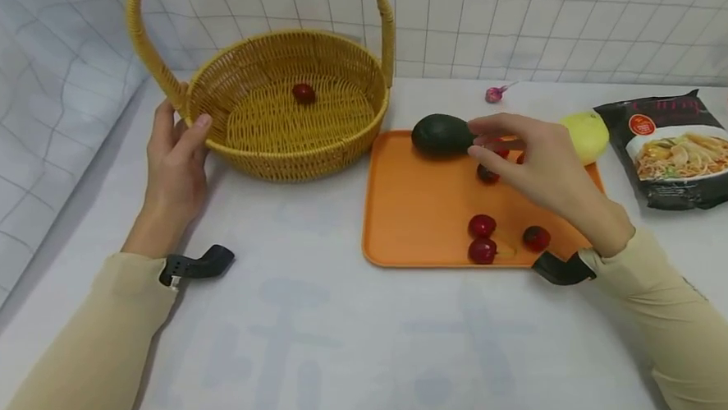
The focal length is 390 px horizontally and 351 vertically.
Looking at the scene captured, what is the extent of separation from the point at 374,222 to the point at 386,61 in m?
0.22

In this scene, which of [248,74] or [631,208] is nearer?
[631,208]

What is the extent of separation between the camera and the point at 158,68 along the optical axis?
0.45 metres

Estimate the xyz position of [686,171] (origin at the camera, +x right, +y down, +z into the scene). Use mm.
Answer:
(404, -45, 430)

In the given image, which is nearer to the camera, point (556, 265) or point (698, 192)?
point (556, 265)

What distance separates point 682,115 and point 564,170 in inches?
11.32

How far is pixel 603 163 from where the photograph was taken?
1.592ft

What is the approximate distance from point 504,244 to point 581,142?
0.16 meters

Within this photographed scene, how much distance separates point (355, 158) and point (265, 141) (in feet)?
0.42

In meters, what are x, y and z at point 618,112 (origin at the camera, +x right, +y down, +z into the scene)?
(0.353, -0.142, 0.488)

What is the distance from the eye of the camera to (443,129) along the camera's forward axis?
19.36 inches

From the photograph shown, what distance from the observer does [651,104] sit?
1.568 ft

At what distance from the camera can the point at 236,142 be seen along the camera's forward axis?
0.57m

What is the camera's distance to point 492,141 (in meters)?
0.44

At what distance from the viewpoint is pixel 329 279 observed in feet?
1.51

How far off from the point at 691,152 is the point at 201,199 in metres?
0.62

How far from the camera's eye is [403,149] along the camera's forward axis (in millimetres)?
529

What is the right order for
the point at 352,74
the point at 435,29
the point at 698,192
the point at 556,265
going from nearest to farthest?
the point at 556,265 → the point at 698,192 → the point at 435,29 → the point at 352,74

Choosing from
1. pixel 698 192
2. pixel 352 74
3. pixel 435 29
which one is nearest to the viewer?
pixel 698 192

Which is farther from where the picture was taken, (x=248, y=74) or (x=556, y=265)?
(x=248, y=74)

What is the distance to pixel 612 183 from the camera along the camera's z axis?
0.47 m

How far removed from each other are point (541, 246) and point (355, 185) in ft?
0.80

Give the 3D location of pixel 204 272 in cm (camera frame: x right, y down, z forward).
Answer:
(-16.5, 7.8, 46.6)
